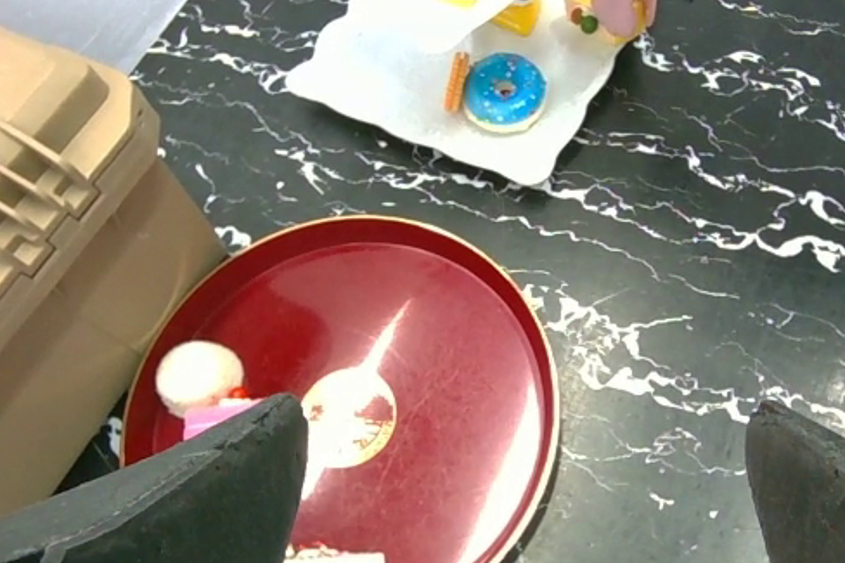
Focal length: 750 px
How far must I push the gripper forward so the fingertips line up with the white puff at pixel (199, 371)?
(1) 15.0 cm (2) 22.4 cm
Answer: 2
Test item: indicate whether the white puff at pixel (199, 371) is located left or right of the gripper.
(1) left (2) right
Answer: 1
